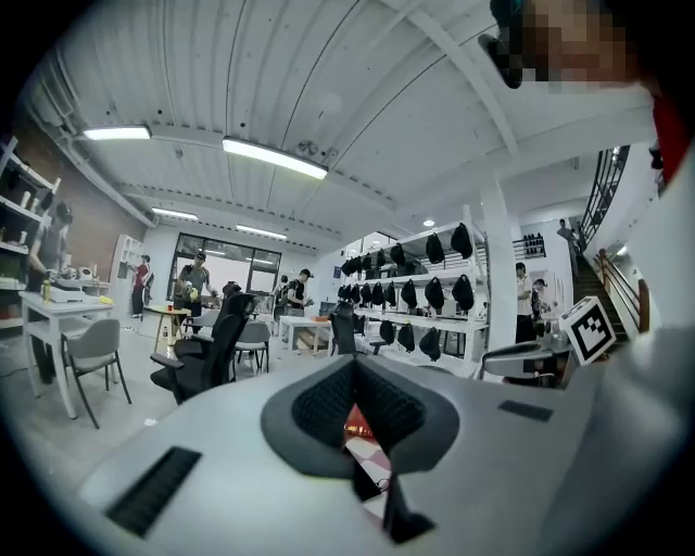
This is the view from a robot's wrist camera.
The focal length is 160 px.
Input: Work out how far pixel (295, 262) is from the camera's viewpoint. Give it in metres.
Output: 4.977 metres.
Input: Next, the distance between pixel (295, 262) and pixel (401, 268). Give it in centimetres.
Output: 391.8 centimetres.
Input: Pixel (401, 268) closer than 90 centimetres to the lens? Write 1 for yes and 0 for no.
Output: 0
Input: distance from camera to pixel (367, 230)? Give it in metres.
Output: 3.488 metres.
